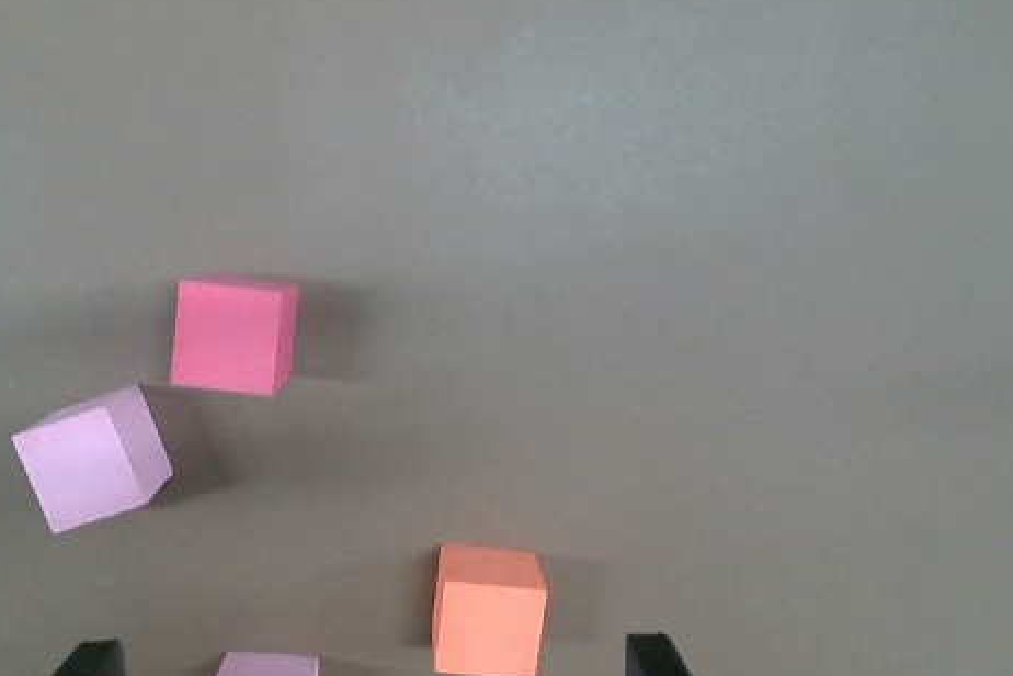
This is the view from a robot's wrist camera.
Q: To touch the orange block at (490, 589) and then the pink cube at (95, 462), should the gripper travel to the left or right?
A: left
Q: Should I advise someone starting from the pink cube at (95, 462) to search to the left in the image for the orange block at (490, 589)?
A: no
Q: With y measured upward from the image's bottom edge, is the y of the orange block at (490, 589) greater than the y of the pink cube at (95, 462)?
A: no
